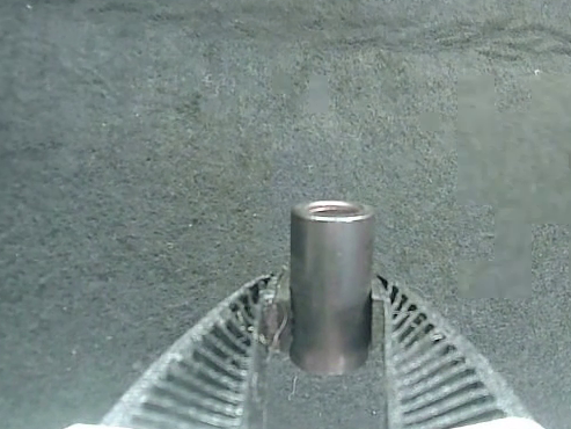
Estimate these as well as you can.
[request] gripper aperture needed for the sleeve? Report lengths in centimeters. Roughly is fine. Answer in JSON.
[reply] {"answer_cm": 2}
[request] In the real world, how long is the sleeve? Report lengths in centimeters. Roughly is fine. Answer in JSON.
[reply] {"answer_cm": 4}
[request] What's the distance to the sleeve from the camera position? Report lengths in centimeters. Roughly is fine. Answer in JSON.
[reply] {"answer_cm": 12}
